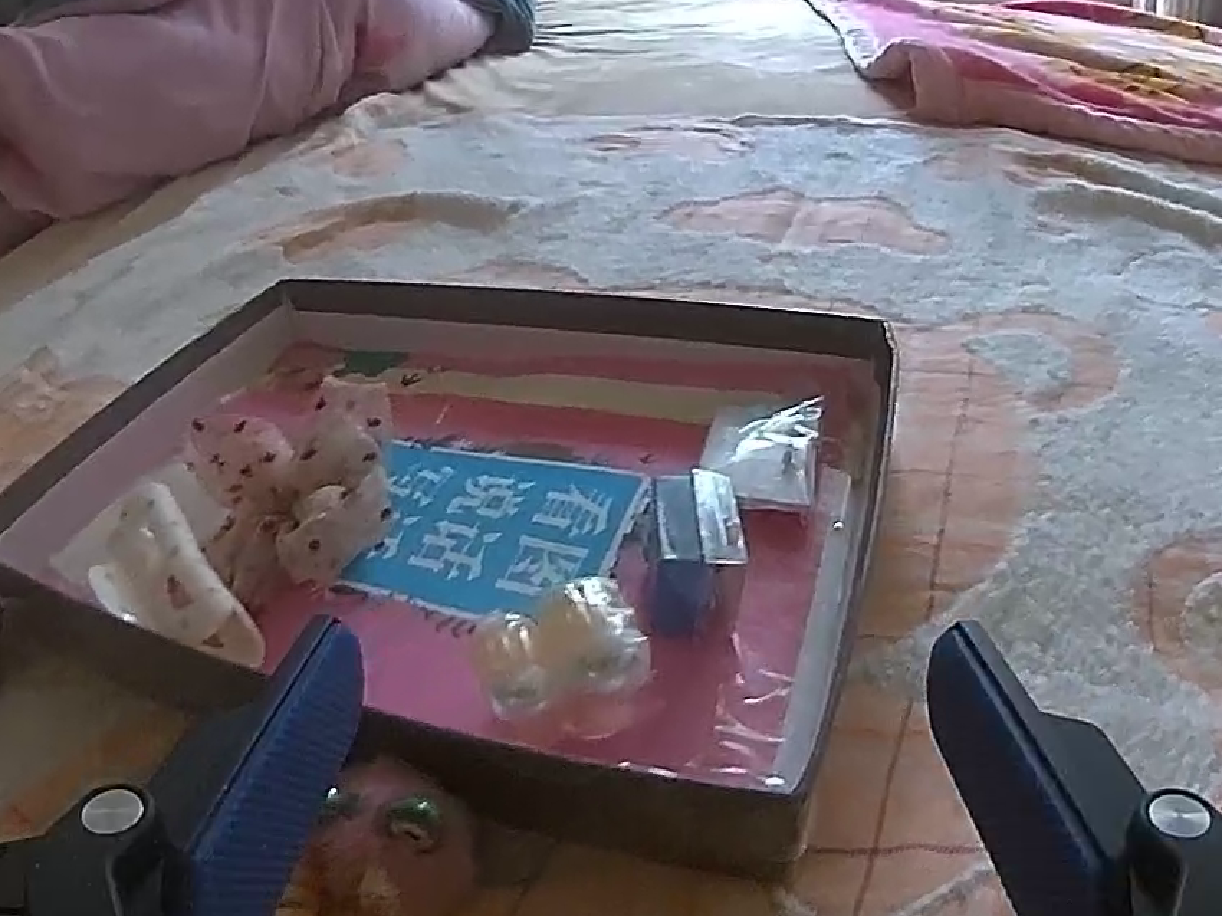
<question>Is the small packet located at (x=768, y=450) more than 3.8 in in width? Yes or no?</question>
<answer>no</answer>
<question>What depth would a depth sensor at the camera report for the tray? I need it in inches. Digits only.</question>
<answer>15.2</answer>
